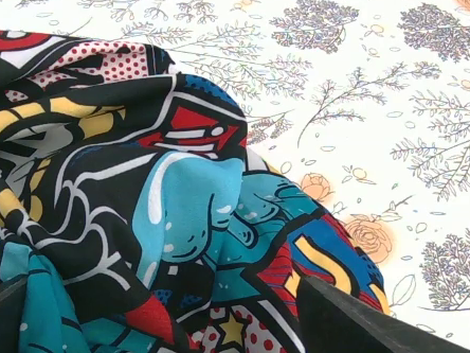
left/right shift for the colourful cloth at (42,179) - left: 49 mm
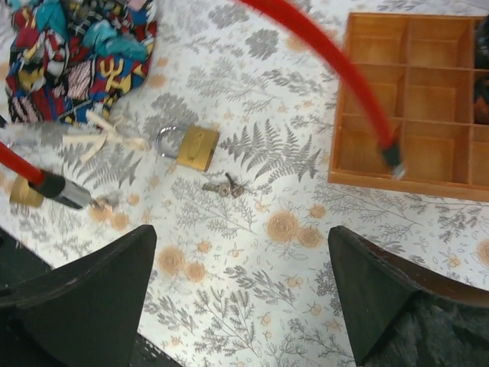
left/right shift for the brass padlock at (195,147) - left: 74 mm
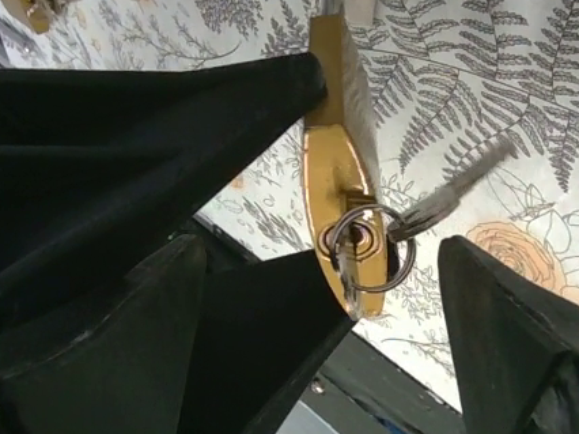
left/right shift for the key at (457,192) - right: 49 mm
